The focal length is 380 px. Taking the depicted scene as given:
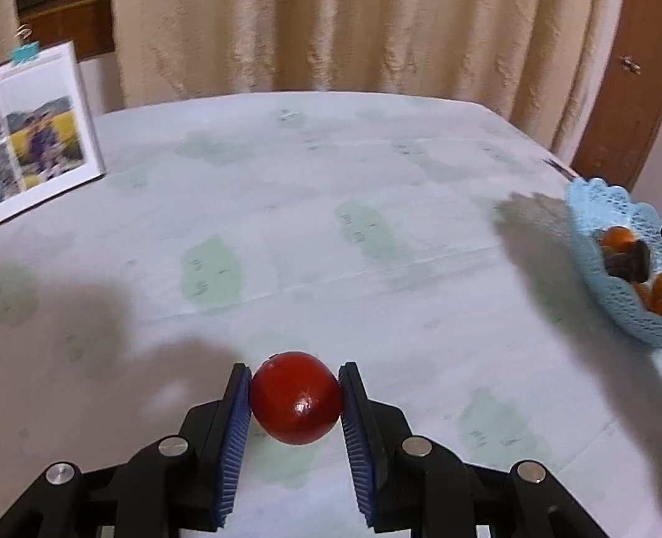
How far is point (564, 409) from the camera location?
0.199 meters

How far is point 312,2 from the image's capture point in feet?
1.728

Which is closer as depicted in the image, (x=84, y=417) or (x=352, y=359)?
(x=84, y=417)

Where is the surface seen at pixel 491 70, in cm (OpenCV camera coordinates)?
(40.9, -49.0, 79.9)

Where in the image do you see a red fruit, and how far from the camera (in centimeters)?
[296, 398], 10.4 centimeters

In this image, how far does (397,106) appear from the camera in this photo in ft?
1.648

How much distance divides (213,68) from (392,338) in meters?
0.560

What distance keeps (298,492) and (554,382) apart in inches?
6.91

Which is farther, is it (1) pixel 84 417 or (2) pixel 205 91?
(2) pixel 205 91

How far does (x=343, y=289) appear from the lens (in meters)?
0.250

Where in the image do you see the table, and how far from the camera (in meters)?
(299,215), 0.301 meters

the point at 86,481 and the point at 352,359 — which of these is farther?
the point at 352,359

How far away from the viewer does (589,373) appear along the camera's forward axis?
0.221 m

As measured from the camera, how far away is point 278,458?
0.543 feet

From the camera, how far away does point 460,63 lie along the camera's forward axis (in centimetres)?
75.3

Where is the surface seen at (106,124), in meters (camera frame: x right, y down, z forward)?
(-0.251, -0.167, 0.357)

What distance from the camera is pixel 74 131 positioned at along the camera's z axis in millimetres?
281

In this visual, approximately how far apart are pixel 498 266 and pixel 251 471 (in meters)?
0.236

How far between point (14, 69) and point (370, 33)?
62.4 centimetres
